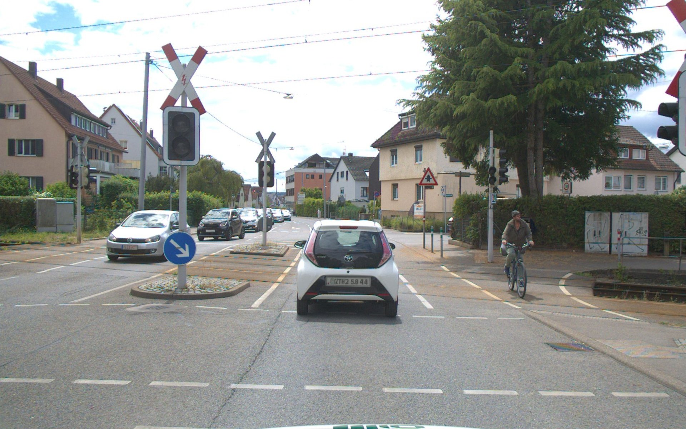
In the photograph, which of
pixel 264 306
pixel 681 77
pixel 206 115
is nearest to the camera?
pixel 681 77

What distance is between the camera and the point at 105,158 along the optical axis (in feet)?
190

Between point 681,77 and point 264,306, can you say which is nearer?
point 681,77

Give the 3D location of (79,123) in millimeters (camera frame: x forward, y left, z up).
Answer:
(52500, 24461, 7577)

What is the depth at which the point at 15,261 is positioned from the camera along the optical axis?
17.0m

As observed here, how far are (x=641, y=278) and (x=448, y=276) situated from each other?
5.64 m

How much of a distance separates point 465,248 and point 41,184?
124ft

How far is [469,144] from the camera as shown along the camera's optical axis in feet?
74.5

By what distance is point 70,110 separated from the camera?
49.8 meters

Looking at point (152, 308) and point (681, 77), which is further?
point (152, 308)

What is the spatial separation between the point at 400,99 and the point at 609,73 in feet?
23.2

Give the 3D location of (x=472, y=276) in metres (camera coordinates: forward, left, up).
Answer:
(15.31, -3.28, -1.66)

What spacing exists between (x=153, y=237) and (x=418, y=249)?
10.9 metres

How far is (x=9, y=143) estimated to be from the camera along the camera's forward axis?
1826 inches

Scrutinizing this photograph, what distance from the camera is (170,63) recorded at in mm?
10438

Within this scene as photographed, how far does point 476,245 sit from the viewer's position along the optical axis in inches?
872

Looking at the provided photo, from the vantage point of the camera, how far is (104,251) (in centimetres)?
2096

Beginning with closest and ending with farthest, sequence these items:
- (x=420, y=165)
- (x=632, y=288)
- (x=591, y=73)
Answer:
(x=632, y=288) < (x=591, y=73) < (x=420, y=165)

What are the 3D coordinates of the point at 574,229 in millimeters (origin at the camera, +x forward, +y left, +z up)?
(20482, -8024, -618)

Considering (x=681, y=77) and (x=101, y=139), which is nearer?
(x=681, y=77)

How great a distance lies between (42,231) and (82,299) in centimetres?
1906

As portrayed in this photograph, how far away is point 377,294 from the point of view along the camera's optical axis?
27.7 ft

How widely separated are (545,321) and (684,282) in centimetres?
914
